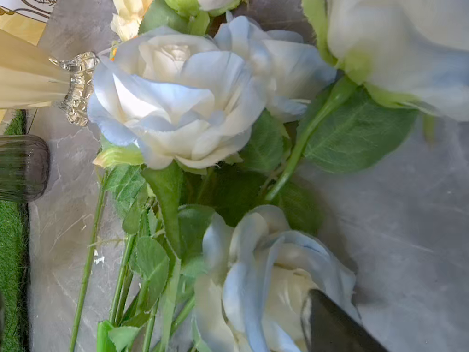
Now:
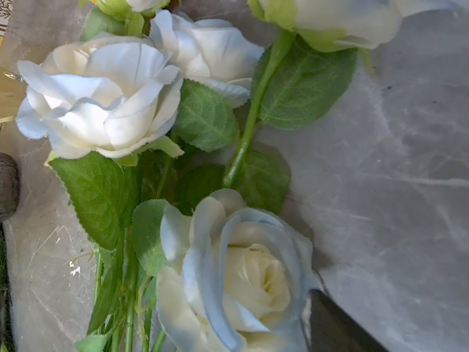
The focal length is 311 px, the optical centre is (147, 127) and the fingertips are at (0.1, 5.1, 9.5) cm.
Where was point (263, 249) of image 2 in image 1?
[306, 275]
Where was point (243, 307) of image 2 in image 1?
[280, 329]
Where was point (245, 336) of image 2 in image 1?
out of view
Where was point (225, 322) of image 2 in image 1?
[262, 341]
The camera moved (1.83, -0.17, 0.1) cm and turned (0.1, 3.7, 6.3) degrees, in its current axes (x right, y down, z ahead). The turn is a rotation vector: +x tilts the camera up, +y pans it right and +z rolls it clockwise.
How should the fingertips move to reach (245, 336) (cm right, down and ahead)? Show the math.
Match in image 1: out of view, so can't triangulate
Depth ≈ 12.7 cm
Right of the camera ≈ 4.0 cm
Down from the camera ≈ 8.0 cm
Offset = (right, down, depth) − fingertips = (4.0, 8.0, 12.7) − (0.1, 5.1, 9.5) = (3.9, 2.9, 3.2) cm
If I closed now, would that point be between the fingertips? no
